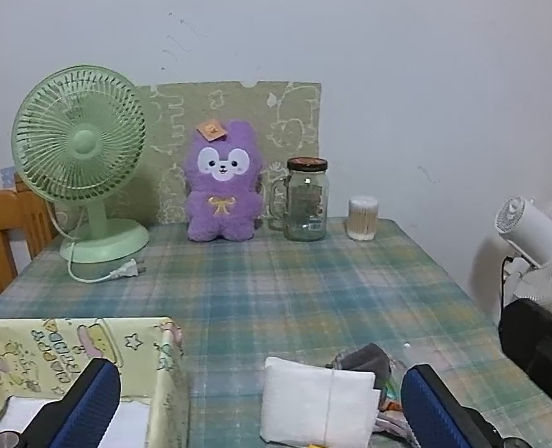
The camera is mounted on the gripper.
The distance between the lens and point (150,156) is 720 mm.
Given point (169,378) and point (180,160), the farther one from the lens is point (180,160).
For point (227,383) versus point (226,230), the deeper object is point (226,230).
